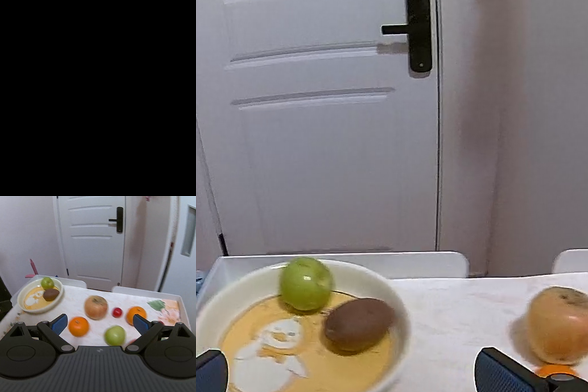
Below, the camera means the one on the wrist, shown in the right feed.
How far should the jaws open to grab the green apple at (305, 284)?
2.1 inches
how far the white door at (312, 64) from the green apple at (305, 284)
36.9 inches
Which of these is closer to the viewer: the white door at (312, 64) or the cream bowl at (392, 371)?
the cream bowl
